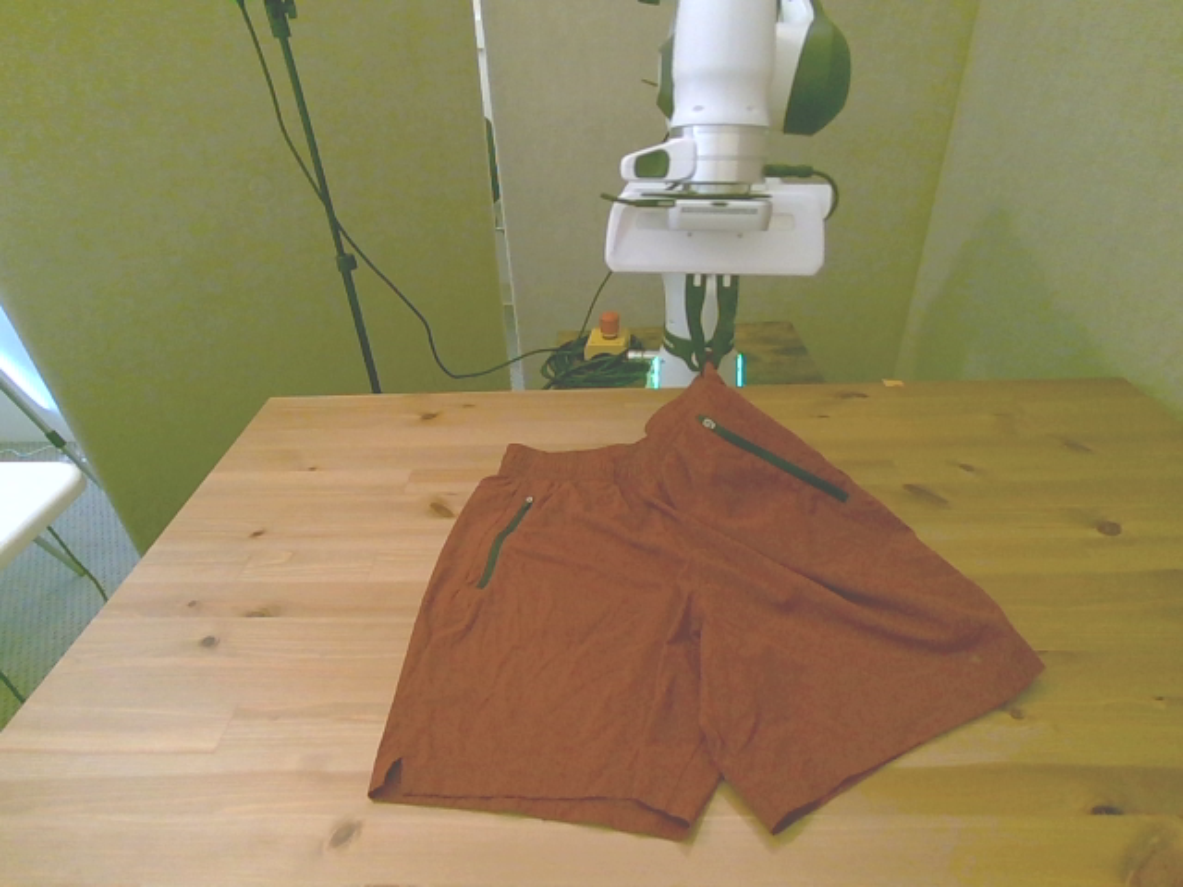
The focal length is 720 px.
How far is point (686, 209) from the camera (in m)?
0.66
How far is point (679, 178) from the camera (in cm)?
62.6
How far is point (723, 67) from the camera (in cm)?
58.7
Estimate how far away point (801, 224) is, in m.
0.65
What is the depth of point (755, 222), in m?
0.65
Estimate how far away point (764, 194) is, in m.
0.64
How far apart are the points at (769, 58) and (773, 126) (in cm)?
10.4
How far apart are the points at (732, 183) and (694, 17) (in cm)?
13.3
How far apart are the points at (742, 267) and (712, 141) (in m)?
0.11
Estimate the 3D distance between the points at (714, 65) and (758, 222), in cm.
13.6
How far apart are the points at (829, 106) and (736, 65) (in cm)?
13.5
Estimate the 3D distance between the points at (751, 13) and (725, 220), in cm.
16.1
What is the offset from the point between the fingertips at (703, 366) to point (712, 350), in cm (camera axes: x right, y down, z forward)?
0.6, -1.4, -1.8
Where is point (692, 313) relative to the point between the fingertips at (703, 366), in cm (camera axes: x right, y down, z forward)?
-1.5, -4.8, -2.8
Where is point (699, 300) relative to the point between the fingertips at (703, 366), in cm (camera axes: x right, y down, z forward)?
-0.9, -6.0, -3.3
